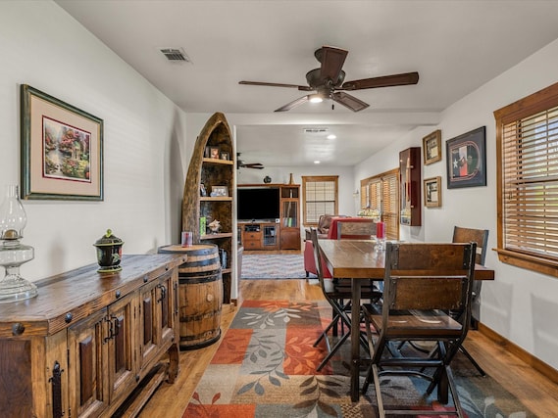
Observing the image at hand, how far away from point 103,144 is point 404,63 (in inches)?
94.1

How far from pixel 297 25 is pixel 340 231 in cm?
226

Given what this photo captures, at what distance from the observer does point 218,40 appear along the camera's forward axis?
7.26ft

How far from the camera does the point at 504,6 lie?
181 cm

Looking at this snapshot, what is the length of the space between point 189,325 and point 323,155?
5.30 metres

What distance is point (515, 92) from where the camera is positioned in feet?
8.60

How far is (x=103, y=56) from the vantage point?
2264mm

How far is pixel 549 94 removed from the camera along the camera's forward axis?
7.36ft

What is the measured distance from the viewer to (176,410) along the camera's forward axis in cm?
194

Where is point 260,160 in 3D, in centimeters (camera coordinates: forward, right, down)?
(789, -46, -121)

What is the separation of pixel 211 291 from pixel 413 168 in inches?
132

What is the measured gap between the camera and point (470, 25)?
2022 millimetres

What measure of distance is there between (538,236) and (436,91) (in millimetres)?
1668

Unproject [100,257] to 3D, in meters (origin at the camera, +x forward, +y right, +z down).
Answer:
(1.78, -0.99, 0.27)

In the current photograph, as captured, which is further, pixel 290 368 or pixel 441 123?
pixel 441 123

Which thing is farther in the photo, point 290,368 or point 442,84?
point 442,84

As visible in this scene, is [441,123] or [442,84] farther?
[441,123]

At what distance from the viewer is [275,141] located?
564 cm

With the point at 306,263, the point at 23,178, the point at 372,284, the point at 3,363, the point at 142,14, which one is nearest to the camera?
the point at 3,363

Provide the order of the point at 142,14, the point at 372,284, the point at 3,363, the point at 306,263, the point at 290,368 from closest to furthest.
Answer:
the point at 3,363, the point at 142,14, the point at 290,368, the point at 372,284, the point at 306,263

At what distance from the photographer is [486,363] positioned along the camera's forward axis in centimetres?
247

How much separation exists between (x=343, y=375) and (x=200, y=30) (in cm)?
258

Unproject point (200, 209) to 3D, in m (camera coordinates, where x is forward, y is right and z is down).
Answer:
(3.72, -0.91, 0.00)
